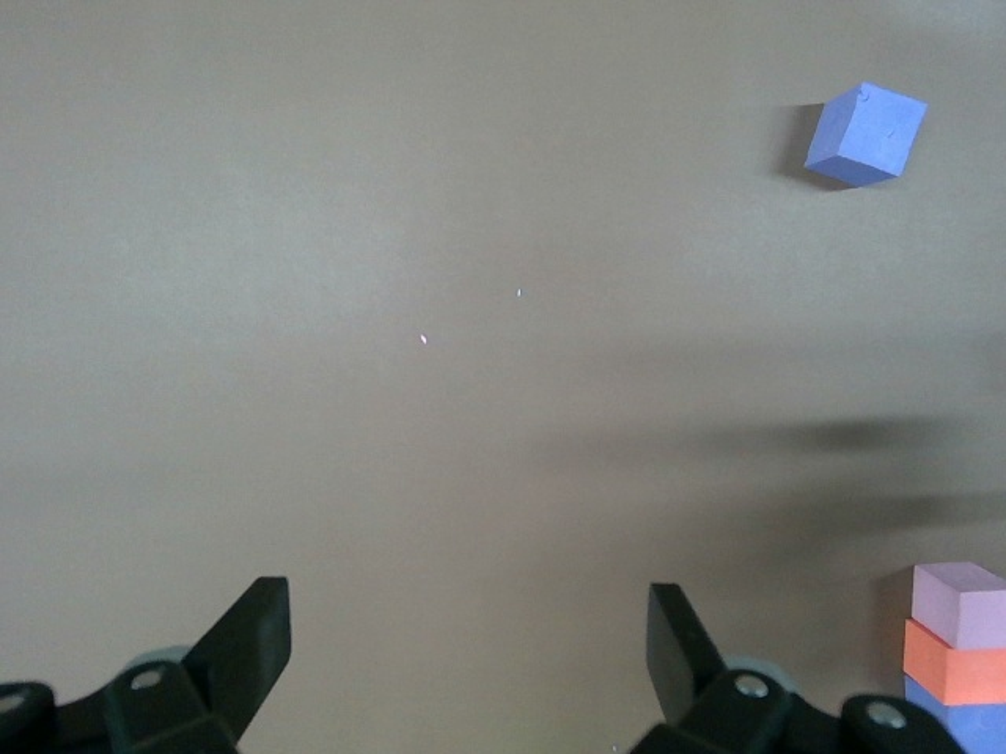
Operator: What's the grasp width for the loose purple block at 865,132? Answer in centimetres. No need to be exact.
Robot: approx. 8 centimetres
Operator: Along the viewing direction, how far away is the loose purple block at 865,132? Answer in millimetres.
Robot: approx. 509 millimetres
